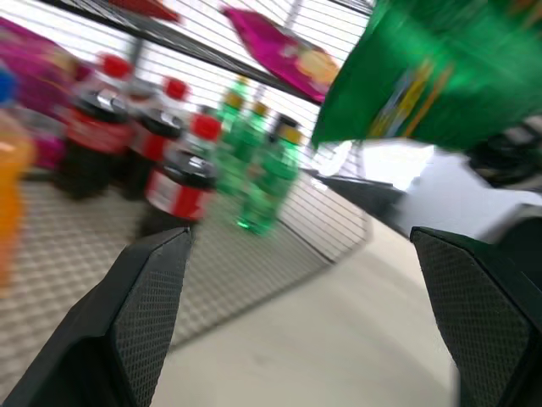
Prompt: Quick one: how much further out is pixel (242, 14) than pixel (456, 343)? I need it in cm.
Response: About 33.0 cm

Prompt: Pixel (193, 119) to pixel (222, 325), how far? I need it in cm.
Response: About 18.8 cm

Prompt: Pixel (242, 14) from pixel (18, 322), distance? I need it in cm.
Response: About 39.3 cm

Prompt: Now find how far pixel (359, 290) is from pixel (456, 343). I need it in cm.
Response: About 41.9 cm

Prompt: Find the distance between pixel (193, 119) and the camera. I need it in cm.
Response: About 29.6 cm

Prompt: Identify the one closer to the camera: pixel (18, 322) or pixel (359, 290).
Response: Pixel (18, 322)

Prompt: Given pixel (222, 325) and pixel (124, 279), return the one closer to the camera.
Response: Pixel (124, 279)

